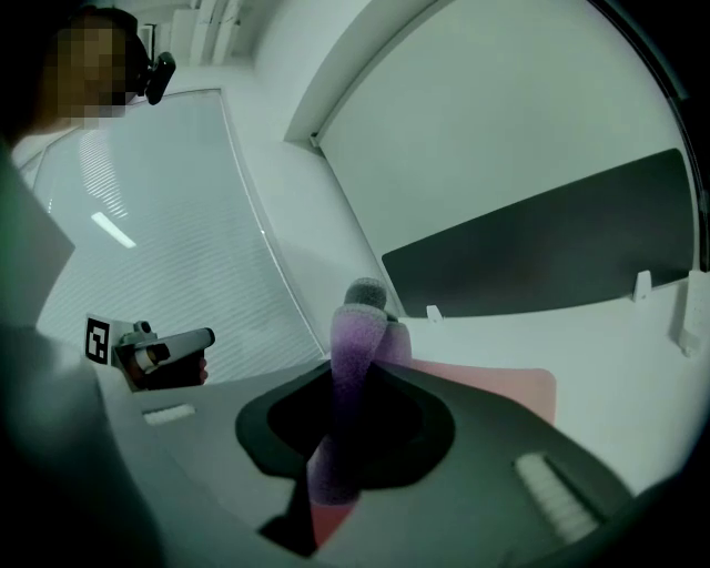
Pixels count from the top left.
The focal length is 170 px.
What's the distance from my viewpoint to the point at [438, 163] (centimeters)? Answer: Looks like 43.8 cm.
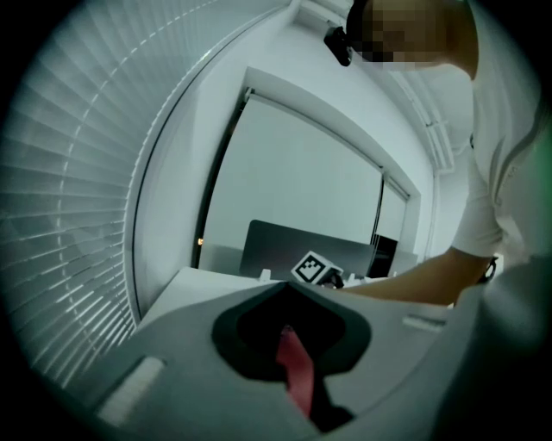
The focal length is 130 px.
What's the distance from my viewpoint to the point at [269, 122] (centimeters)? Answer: Looks like 65.8 cm.
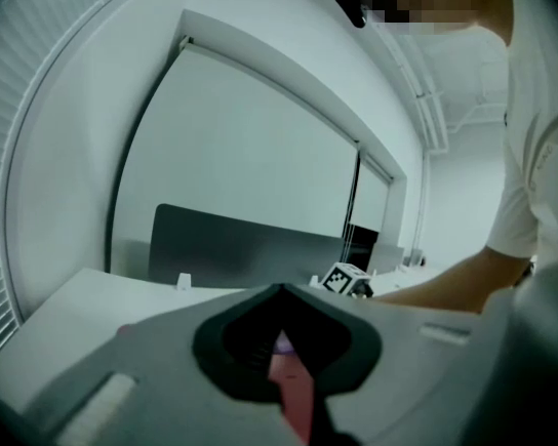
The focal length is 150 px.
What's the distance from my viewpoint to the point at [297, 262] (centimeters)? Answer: Looks like 65.2 cm.
